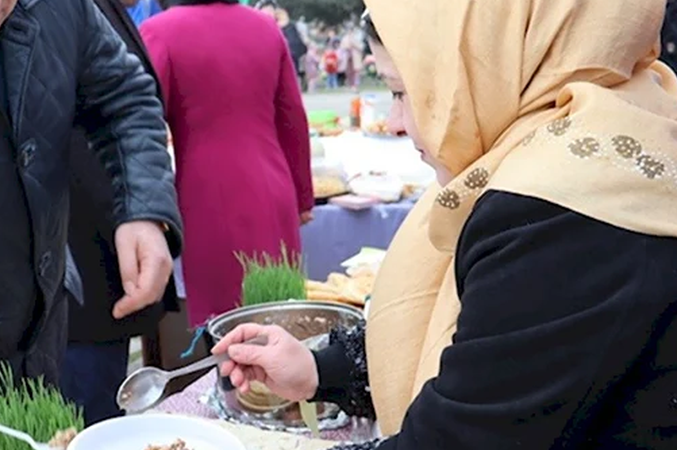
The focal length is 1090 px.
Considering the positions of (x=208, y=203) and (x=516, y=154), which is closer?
(x=516, y=154)

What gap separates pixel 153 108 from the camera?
2.63 meters

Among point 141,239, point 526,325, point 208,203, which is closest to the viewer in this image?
point 526,325

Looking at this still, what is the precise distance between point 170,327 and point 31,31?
283 centimetres

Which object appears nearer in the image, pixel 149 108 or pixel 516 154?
pixel 516 154

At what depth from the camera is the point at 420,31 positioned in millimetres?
1440

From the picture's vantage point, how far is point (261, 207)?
14.6 ft

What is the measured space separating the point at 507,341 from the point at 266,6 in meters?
12.5

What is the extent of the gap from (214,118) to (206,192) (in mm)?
307

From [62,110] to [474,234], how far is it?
1.29m

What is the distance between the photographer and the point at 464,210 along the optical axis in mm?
1432

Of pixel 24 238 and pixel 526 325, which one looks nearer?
pixel 526 325

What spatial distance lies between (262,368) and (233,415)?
37 cm

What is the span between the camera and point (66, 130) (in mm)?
2387

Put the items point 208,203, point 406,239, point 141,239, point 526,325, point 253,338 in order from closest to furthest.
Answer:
point 526,325, point 406,239, point 253,338, point 141,239, point 208,203

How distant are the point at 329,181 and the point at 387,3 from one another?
12.6ft

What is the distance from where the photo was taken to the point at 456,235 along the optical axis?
4.78 feet

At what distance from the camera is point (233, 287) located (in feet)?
15.0

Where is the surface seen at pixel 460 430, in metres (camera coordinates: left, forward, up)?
(-0.14, 1.33, -0.25)

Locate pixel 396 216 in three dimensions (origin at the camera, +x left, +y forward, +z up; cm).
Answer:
(-25, 491, 4)

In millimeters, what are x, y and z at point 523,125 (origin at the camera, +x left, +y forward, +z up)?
(-236, 1452, 129)

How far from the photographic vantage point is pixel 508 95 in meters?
1.45

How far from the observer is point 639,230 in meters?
1.31
